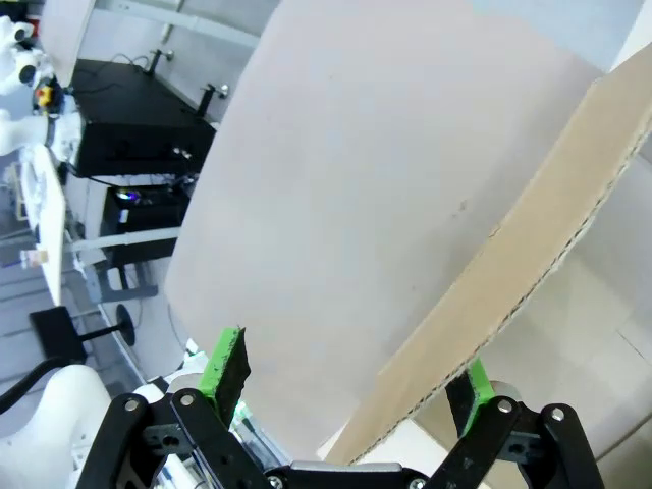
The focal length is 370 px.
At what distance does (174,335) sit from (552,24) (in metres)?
2.39

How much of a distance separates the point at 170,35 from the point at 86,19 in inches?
47.50

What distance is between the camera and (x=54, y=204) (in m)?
1.18

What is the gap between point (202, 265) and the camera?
0.53 meters

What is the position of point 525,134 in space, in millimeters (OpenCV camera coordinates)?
(162, -94, 261)

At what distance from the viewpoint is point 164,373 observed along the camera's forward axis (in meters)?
2.39

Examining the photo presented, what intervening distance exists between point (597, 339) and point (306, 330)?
1.015 feet

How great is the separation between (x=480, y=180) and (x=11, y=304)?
3.59 m

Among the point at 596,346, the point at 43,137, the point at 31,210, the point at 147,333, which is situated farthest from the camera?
the point at 147,333

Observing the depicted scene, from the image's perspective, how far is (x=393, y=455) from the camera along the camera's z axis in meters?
0.38

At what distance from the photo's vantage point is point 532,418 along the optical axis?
0.09 meters

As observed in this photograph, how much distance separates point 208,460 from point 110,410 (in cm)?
3.8

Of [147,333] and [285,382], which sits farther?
[147,333]

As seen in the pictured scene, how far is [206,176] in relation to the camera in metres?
0.49

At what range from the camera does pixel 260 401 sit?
49.7 centimetres

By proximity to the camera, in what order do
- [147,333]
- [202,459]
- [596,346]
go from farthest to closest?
[147,333] > [596,346] > [202,459]

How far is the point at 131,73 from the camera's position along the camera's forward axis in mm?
1676

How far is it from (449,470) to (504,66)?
0.30 m

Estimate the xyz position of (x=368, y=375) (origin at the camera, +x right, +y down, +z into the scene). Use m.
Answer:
(0.046, 0.137, 0.386)

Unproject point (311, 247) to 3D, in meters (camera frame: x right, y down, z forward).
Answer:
(-0.016, -0.003, 0.404)

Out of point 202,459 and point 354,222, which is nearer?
point 202,459

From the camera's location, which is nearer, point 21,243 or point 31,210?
point 31,210

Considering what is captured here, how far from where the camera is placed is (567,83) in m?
0.23
